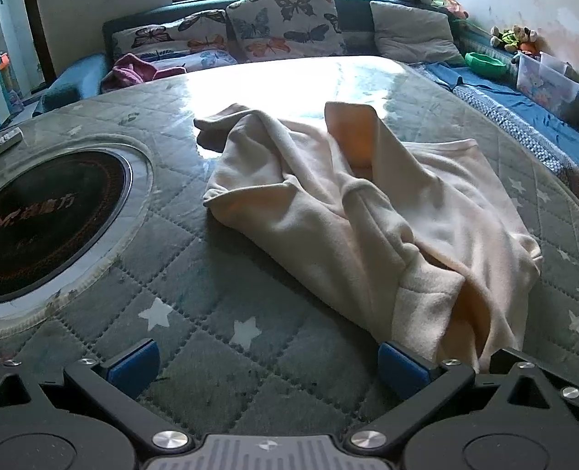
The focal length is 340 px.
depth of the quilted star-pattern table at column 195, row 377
~6.3 inches.
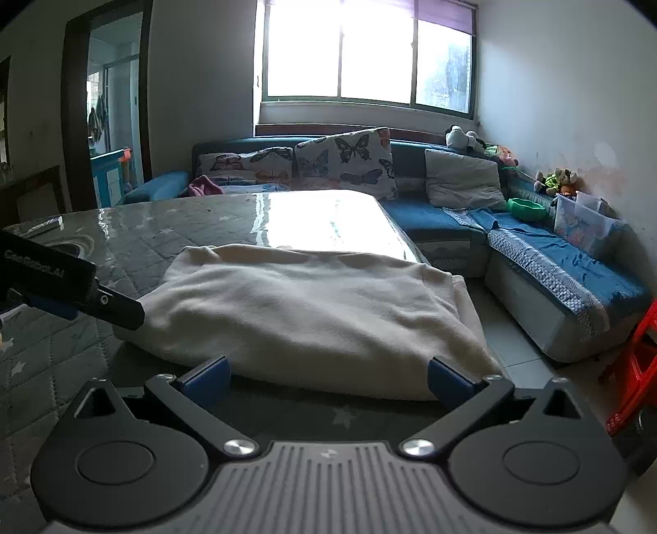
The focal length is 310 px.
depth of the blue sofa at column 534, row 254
~44.3 inches.
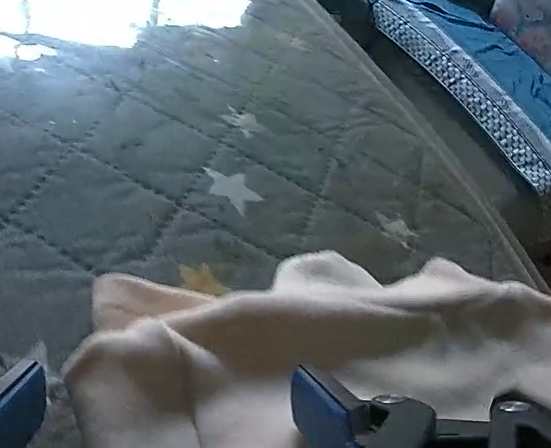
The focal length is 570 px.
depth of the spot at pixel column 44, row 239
~7.8 inches.
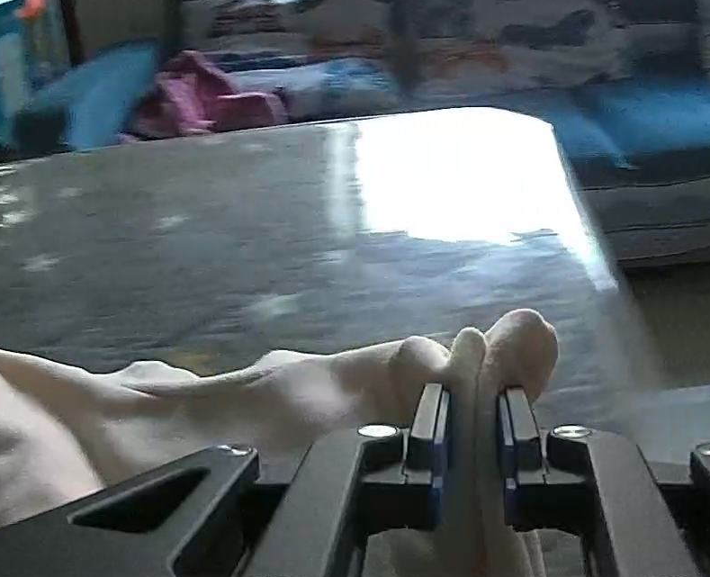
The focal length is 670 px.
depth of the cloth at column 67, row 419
~8.0 inches.
